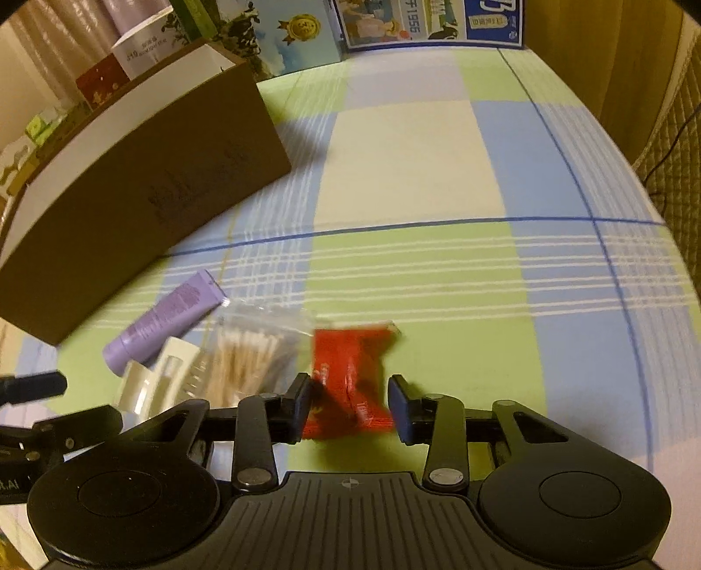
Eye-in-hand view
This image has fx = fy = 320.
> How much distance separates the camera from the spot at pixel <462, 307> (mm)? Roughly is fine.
195 mm
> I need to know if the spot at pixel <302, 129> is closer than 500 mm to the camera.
yes
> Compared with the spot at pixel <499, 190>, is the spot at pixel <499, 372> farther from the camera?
no
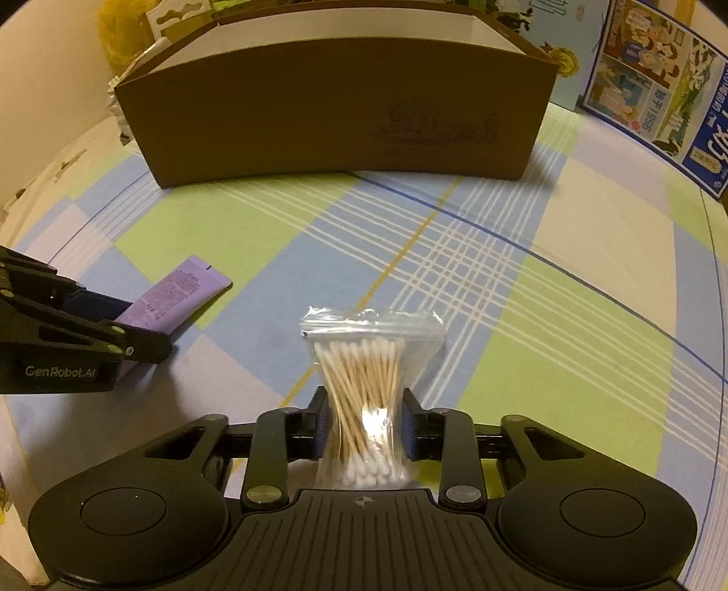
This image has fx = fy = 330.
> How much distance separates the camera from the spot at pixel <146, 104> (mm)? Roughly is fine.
190 mm
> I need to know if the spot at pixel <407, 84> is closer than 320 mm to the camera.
yes
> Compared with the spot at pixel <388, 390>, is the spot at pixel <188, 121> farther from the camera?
yes
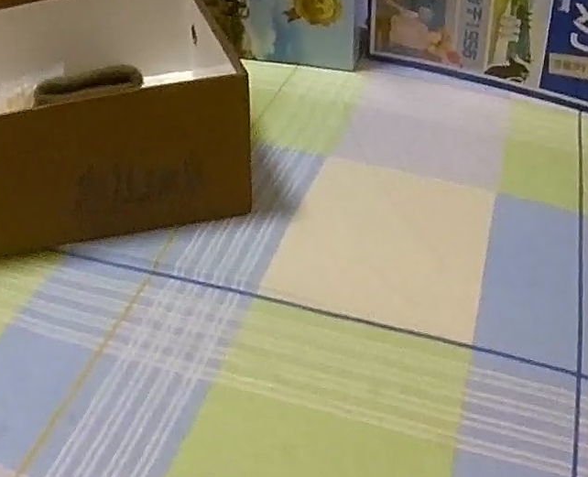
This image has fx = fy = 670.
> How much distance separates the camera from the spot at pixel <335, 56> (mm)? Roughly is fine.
693 mm
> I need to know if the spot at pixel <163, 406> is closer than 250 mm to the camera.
no
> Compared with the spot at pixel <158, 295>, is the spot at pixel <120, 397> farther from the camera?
no
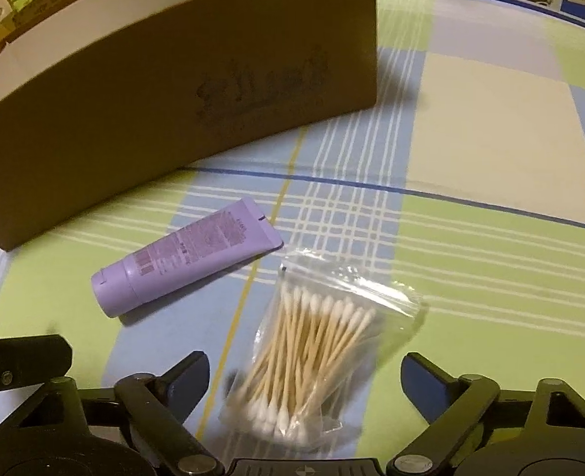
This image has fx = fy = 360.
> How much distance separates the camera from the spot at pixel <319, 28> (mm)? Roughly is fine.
198 mm
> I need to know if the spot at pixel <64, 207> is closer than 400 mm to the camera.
yes
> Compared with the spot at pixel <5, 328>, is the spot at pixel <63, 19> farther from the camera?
yes
